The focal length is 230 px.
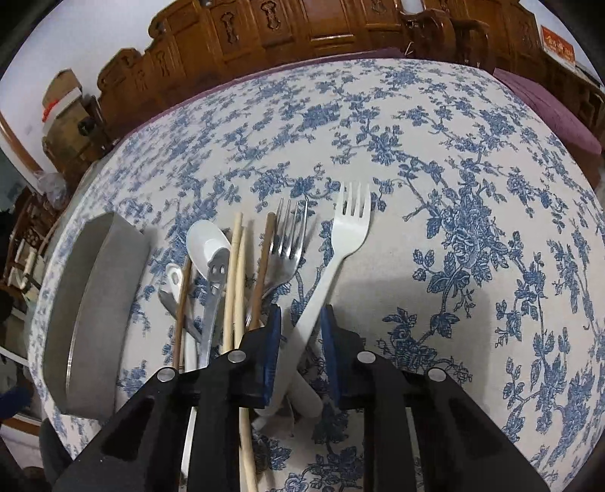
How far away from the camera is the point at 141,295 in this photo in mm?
179

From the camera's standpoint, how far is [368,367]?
73mm

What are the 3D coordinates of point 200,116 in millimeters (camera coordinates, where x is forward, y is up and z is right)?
(377, 279, -203)

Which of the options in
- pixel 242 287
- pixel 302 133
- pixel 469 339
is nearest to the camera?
pixel 469 339

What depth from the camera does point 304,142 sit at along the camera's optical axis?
0.716 ft

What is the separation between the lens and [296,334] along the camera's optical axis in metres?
0.121

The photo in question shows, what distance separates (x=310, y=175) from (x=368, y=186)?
0.051m

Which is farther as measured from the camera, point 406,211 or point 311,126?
point 311,126

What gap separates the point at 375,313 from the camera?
0.123 meters

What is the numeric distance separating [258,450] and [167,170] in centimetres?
34.9

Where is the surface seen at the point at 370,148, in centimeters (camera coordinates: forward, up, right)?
(18.9, 9.6, 6.3)

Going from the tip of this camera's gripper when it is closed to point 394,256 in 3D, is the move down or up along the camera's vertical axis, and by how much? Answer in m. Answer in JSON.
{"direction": "up", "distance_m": 0.036}

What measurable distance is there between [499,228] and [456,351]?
3.72 inches

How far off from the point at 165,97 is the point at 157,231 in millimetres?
1407

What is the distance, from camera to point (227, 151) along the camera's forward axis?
0.835 feet

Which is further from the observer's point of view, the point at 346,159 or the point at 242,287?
the point at 346,159

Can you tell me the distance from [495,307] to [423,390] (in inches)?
3.37

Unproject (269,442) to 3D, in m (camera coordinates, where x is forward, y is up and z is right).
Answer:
(0.099, -0.105, -0.018)

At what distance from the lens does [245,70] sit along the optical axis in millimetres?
868

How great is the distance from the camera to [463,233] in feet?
0.421

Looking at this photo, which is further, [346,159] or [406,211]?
[346,159]

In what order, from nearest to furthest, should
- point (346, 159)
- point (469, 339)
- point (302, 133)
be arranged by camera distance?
point (469, 339) < point (346, 159) < point (302, 133)

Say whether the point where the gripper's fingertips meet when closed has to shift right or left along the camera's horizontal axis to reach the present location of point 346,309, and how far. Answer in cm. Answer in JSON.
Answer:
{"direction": "right", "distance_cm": 2.5}

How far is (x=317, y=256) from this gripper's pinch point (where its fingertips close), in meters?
0.043

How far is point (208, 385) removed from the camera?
0.205 feet

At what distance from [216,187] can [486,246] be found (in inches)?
9.54

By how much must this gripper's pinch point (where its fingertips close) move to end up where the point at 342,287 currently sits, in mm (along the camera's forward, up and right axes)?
(7, 18, 23)
